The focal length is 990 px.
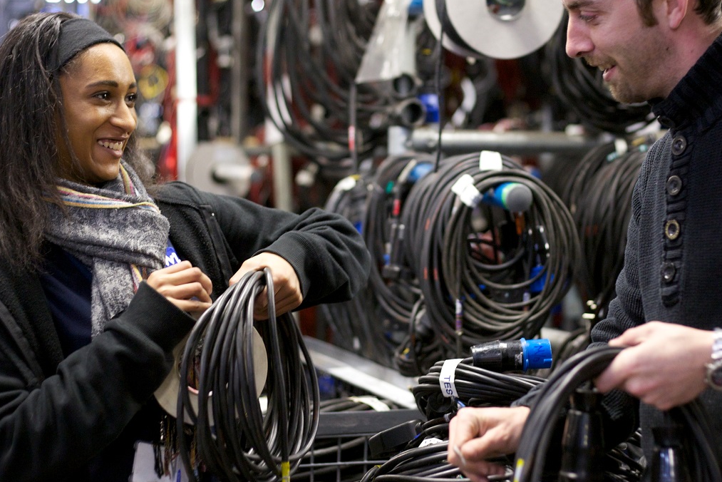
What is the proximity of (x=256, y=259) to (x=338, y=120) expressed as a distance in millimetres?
3104

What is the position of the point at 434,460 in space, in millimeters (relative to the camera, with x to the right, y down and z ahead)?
(127, 378, 1712)

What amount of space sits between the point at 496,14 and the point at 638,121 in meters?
0.99

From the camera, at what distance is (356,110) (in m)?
4.04

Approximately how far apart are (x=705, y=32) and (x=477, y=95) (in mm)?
3666

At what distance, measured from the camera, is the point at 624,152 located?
334 cm

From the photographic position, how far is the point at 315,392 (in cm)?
180

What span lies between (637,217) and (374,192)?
6.33ft

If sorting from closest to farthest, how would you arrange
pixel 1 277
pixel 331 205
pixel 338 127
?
pixel 1 277 < pixel 331 205 < pixel 338 127

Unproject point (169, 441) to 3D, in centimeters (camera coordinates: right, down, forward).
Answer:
(-32, 33, 167)

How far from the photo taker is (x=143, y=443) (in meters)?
1.66

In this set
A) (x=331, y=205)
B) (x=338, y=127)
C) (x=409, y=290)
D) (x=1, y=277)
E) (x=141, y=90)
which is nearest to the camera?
(x=1, y=277)

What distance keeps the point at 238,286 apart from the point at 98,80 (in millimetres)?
451

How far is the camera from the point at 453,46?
118 inches

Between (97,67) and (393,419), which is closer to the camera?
(97,67)

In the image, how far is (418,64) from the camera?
3.81 m

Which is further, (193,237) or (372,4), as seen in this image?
(372,4)

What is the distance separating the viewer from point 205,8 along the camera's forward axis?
6.12 meters

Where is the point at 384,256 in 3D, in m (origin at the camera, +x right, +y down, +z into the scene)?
(0.08, 0.05, 3.37)

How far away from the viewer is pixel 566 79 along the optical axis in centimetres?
357

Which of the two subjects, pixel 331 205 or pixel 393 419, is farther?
pixel 331 205

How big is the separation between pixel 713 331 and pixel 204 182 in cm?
417

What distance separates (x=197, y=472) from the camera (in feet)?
5.55
